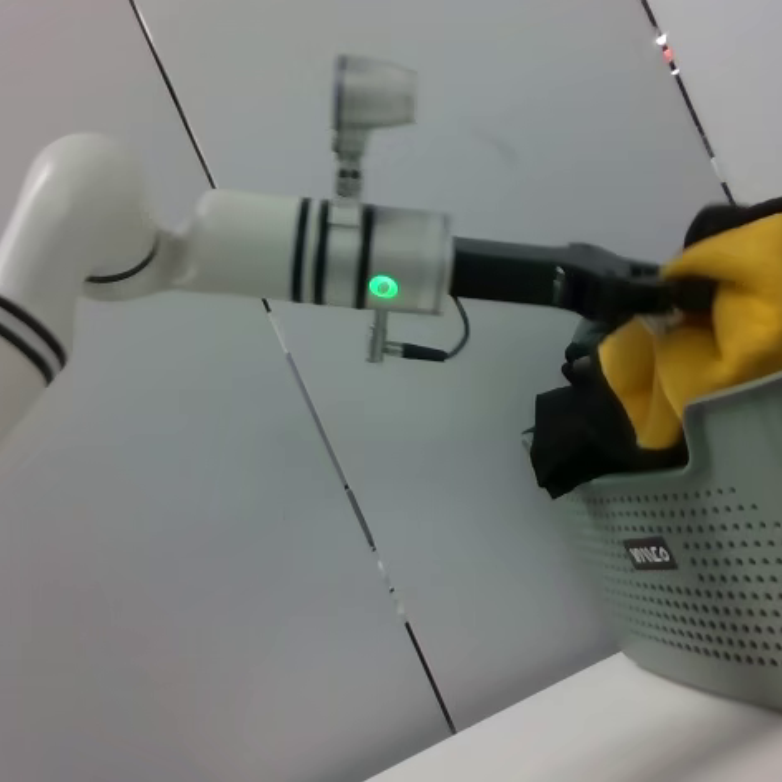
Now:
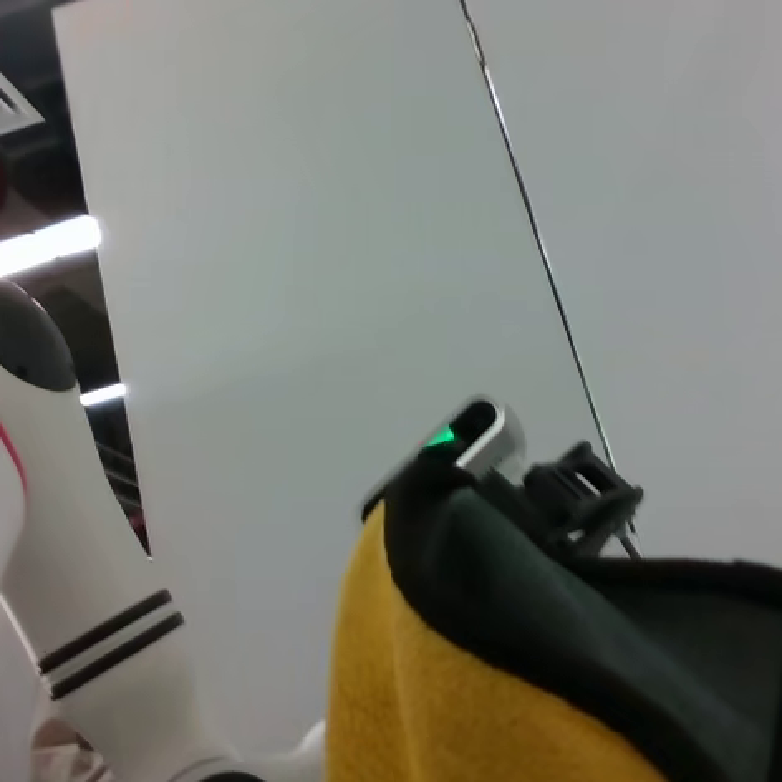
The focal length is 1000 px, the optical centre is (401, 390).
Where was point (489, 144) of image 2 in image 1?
out of view
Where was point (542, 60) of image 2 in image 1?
out of view
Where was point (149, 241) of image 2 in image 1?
out of view
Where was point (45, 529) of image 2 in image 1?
out of view
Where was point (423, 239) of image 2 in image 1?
out of view
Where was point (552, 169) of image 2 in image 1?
out of view
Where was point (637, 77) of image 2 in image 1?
out of view
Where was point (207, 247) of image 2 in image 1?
out of view
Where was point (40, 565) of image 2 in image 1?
out of view
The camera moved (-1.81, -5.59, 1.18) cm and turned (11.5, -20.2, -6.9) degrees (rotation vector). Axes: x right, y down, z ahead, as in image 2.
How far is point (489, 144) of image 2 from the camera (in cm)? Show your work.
In image 1: out of view, so can't triangulate
Depth ≈ 90.4 cm
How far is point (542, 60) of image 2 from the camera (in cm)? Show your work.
In image 1: out of view, so can't triangulate
Depth ≈ 91.8 cm
